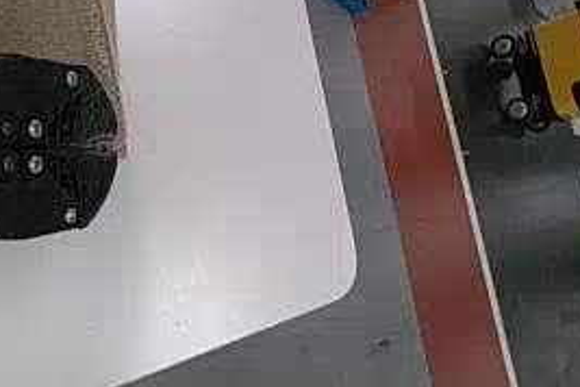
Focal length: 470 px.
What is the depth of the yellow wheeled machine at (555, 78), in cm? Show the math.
Physical span ≈ 71.9 cm
Edge pixels: (538, 27), (568, 118)
Span in the image = √((568 - 538)² + (118 - 27)²) = 96 px
Distance from the camera = focal length × physical span / span in the image = 470 × 71.9 / 96 = 352.0 cm
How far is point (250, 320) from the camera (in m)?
0.328
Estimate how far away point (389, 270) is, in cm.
195.4
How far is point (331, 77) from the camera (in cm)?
201.4
